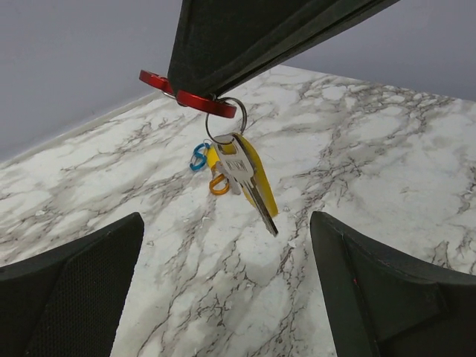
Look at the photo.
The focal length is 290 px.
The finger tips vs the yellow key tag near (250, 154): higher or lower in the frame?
In the frame, the finger tips appear lower than the yellow key tag near (250, 154).
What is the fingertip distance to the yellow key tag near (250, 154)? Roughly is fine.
0.04 m, roughly.
